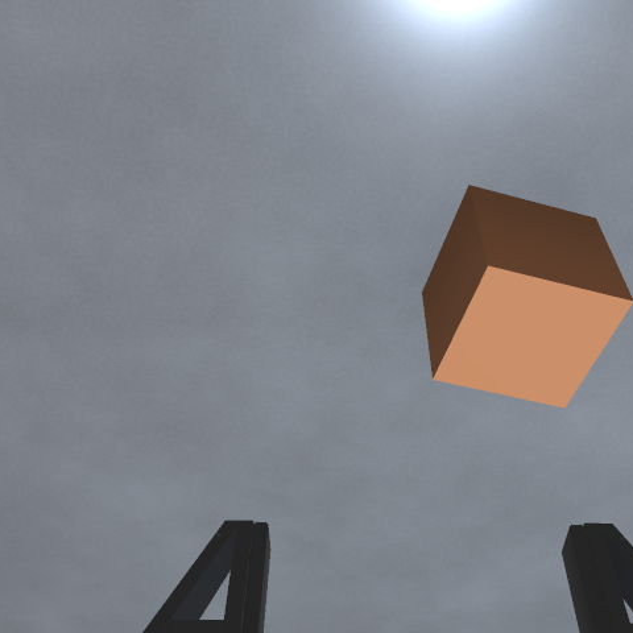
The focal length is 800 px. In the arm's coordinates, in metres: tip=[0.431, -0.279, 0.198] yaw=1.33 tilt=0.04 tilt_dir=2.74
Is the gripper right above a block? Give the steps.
Block: pixel (521, 298)
Spot straight below the gripper: (387, 173)
Gap right in the picture ≈ 0.027 m
Gap up in the picture ≈ -0.011 m
Picture right, in the arm's axes = (cos(yaw), sin(yaw)) = (cos(1.33), sin(1.33)) = (0.238, 0.971)
Picture up, in the arm's axes = (-sin(yaw), cos(yaw)) = (-0.971, 0.238)
Move = gap right × picture right + gap up × picture up = 0.027 × (0.238, 0.971) + (-0.011) × (-0.971, 0.238) = (0.017, 0.024) m
Goal = tip + move = (0.431, -0.279) + (0.017, 0.024) = (0.448, -0.255) m
Distance to move = √(0.017² + 0.024²) = 0.029 m
Lined up (within 0.02 m)? 0.029 ≥ 0.02, so no
